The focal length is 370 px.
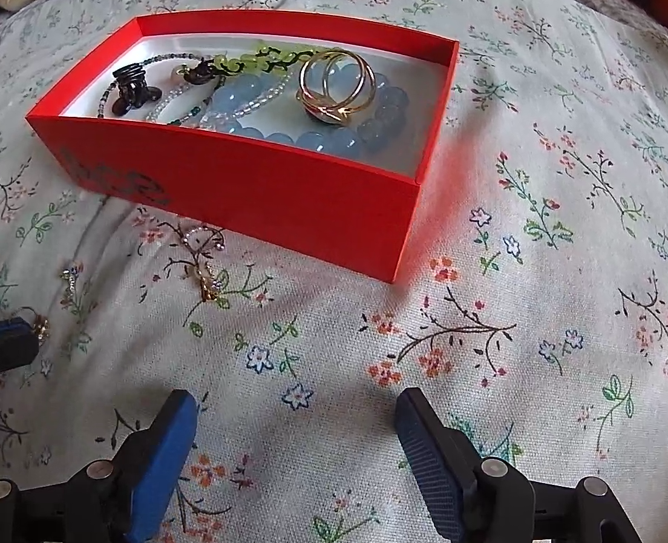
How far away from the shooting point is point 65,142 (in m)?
0.130

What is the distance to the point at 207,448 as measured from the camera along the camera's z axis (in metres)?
0.110

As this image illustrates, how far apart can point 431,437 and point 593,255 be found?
0.124 meters

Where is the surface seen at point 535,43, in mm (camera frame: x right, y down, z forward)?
(189, -210, 259)

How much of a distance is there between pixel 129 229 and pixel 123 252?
0.041ft

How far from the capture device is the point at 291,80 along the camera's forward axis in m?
0.134

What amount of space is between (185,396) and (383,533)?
0.077 meters

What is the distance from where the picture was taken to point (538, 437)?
110mm

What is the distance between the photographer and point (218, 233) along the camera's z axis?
15.0cm

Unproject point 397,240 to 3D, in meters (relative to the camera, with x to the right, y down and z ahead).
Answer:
(0.020, -0.010, 0.116)

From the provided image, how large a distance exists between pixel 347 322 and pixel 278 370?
0.096 feet

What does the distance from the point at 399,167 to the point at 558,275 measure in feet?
0.288

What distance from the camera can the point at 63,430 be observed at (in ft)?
0.349

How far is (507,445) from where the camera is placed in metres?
0.109

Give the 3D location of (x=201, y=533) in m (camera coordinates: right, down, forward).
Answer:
(-0.041, 0.084, 0.092)

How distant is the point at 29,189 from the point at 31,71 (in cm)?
23.4

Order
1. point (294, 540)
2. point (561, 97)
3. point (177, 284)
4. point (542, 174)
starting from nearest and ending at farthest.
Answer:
point (294, 540) < point (177, 284) < point (542, 174) < point (561, 97)

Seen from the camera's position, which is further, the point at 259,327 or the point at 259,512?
the point at 259,327

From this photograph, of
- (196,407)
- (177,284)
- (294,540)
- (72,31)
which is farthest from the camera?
(72,31)

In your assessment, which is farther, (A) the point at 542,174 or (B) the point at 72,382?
(A) the point at 542,174

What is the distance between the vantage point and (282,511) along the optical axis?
9.9 cm

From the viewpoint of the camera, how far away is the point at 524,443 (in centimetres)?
11.0

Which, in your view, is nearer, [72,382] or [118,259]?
[72,382]
